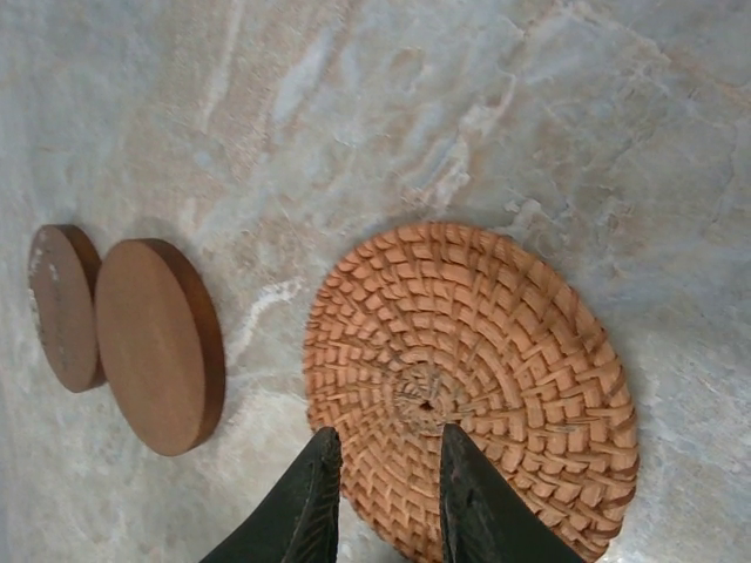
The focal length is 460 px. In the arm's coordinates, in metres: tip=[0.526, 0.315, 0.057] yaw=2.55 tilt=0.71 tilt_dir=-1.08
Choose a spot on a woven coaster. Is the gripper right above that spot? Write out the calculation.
Woven coaster: at (439, 325)
Where the gripper would land: (475, 393)
Offset right in the picture ~ -0.012 m
Offset up in the picture ~ 0.017 m
Picture right, in the arm's axes = (cos(yaw), sin(yaw)) = (cos(2.55), sin(2.55)) = (-0.830, 0.558)
Picture up, in the arm's axes = (-sin(yaw), cos(yaw)) = (-0.558, -0.830)
Move = offset right * picture right + offset up * picture up = -0.012 * (-0.830, 0.558) + 0.017 * (-0.558, -0.830) = (0.000, -0.021) m
Goal = tip + move = (0.526, 0.315) + (0.000, -0.021) = (0.526, 0.294) m
Length of the move = sqrt(0.000**2 + (-0.021)**2) = 0.021 m
Lined up (within 0.02 m)? 0.021 >= 0.02, so no
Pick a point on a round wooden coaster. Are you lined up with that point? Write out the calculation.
Round wooden coaster: at (157, 325)
Where the gripper would land: (475, 393)
Offset right in the picture ~ -0.159 m
Offset up in the picture ~ -0.001 m
Picture right, in the arm's axes = (cos(yaw), sin(yaw)) = (cos(2.55), sin(2.55)) = (-0.830, 0.558)
Picture up, in the arm's axes = (-sin(yaw), cos(yaw)) = (-0.558, -0.830)
Move = offset right * picture right + offset up * picture up = -0.159 * (-0.830, 0.558) + (-0.001) * (-0.558, -0.830) = (0.133, -0.088) m
Goal = tip + move = (0.526, 0.315) + (0.133, -0.088) = (0.659, 0.227) m
Length of the move = sqrt(0.133**2 + (-0.088)**2) = 0.159 m
Lined up (within 0.02 m)? 0.159 >= 0.02, so no
